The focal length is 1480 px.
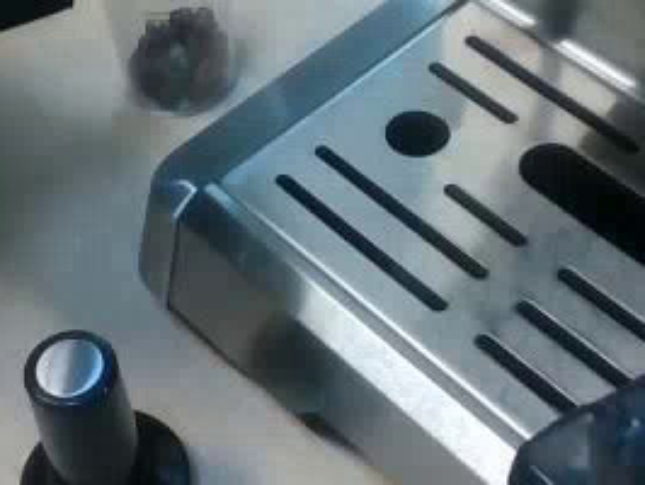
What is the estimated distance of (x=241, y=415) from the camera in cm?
44.8

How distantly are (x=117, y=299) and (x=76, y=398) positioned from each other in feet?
0.350

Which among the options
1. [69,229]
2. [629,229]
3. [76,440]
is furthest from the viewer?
[69,229]

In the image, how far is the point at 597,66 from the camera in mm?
452

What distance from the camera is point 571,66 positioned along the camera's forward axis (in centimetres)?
45.4

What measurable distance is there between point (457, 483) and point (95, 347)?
3.93 inches

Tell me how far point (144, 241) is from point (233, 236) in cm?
4.1

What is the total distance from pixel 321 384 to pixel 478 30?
127 millimetres

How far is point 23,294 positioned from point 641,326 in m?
0.199

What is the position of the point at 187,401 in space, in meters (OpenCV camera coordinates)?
(-0.041, 0.049, 0.452)

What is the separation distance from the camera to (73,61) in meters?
0.544

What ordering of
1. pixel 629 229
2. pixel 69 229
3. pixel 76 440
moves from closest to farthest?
pixel 76 440, pixel 629 229, pixel 69 229

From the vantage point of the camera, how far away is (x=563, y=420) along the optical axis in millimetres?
258

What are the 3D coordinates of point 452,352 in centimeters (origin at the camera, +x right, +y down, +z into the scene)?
(3.4, 2.9, 39.4)

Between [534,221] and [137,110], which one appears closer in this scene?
[534,221]

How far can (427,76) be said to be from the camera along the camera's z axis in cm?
45.5

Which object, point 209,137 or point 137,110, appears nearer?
point 209,137

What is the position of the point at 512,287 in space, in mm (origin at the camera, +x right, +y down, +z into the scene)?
(51, 12, 406)

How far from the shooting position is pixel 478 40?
18.21 inches

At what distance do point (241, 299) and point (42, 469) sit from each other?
7.5cm

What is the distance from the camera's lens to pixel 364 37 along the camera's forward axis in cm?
47.0

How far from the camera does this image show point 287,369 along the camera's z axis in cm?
42.6
